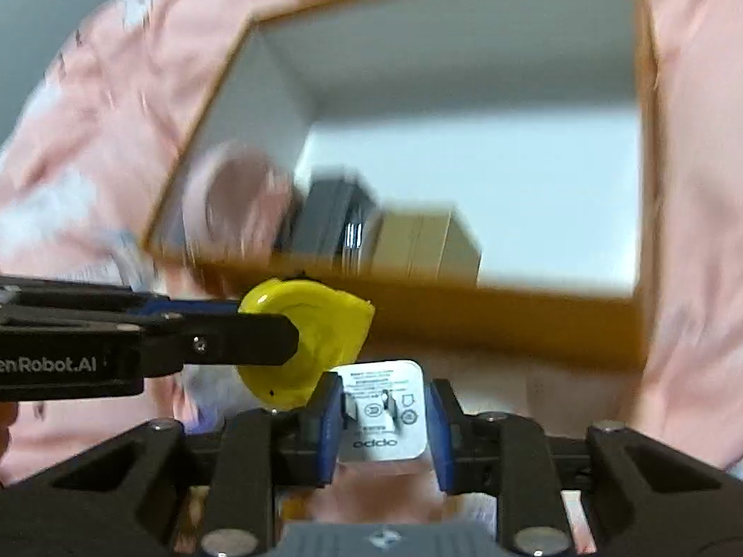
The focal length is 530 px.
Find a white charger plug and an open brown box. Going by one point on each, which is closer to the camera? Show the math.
White charger plug: pixel (382, 407), depth ≈ 12.4 cm
Open brown box: pixel (538, 315), depth ≈ 22.1 cm
Compare the depths: 12.4 < 22.1
Closer to the camera: white charger plug
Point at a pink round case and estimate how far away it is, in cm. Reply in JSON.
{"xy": [240, 205], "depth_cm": 30.8}
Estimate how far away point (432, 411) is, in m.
0.113
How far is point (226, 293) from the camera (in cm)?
29.2
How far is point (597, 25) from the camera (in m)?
0.295
